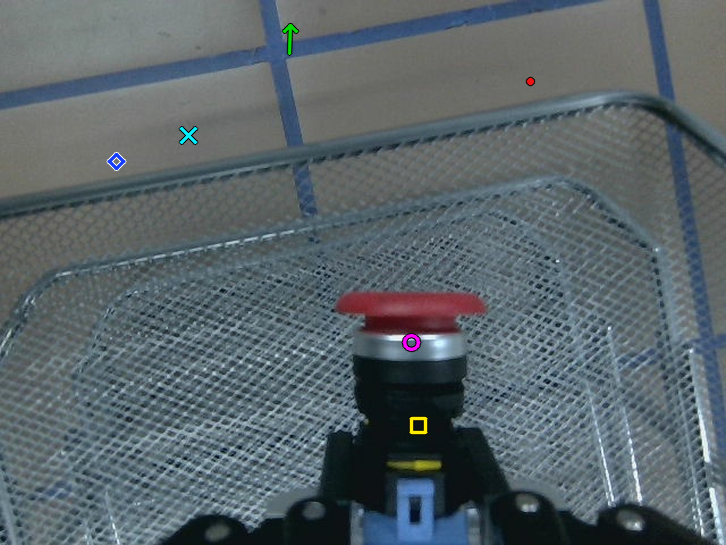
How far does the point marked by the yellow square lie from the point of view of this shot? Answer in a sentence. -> The point marked by the yellow square lies at roughly 13.6 centimeters from the camera.
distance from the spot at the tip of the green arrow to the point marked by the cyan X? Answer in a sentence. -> The Euclidean distance from the spot at the tip of the green arrow to the point marked by the cyan X measures 8.9 centimeters.
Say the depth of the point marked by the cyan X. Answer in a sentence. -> In camera coordinates, the point marked by the cyan X has a depth of 31.2 centimeters.
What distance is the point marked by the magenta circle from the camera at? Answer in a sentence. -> The point marked by the magenta circle is at a depth of 13.6 centimeters.
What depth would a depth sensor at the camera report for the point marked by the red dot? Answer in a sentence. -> Relative to the camera, the point marked by the red dot sits at a depth of 31.8 centimeters.
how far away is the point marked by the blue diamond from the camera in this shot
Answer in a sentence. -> The scene depth at the point marked by the blue diamond is 31.1 centimeters.
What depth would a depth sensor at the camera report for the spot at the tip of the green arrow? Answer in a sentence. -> Relative to the camera, the spot at the tip of the green arrow sits at a depth of 31.2 centimeters.
